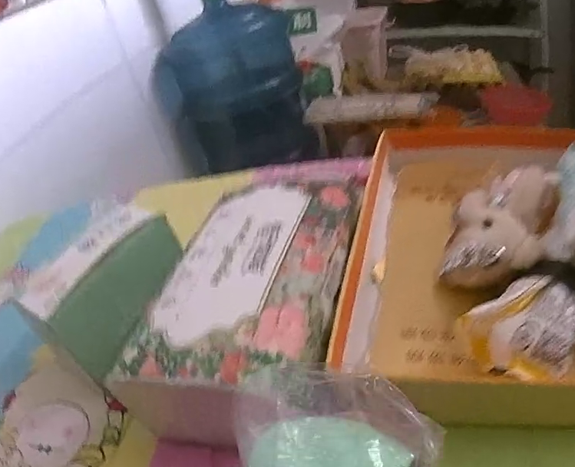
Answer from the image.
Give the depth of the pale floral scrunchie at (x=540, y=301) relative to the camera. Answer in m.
pale floral scrunchie not visible
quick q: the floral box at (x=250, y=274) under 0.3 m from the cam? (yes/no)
yes
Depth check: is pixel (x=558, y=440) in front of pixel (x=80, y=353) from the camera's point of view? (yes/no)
yes
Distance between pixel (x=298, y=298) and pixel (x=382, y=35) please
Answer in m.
1.374
